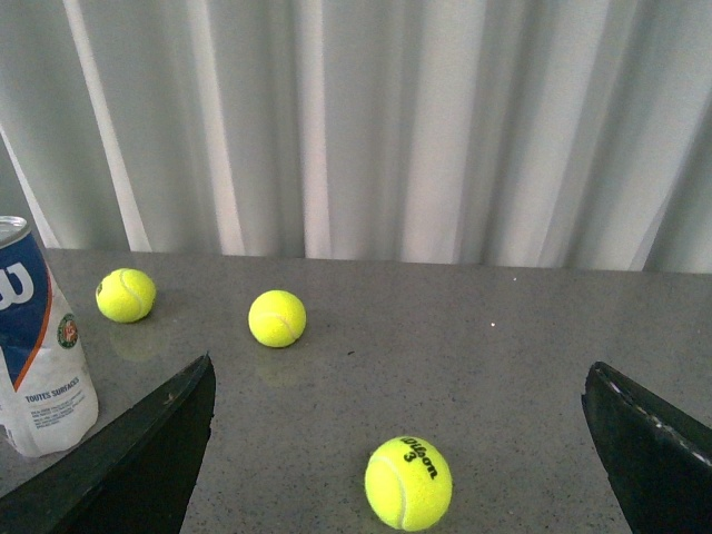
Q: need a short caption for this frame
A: A gripper's view of tennis balls and a can on a grey tabletop.
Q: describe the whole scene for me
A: Three yellow-green tennis balls sit spread out on a dark grey speckled surface, with a blue and white can partly in view at the left edge. A pale pleated curtain fills the background. Two dark gripper fingers reach in from the lower left and right.
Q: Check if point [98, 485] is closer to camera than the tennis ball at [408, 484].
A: yes
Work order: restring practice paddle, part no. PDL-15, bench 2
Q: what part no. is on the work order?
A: The part number is PDL-15.
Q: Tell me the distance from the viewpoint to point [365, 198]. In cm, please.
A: 68.6 cm
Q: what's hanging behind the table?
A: A pale grey curtain hangs behind the table.
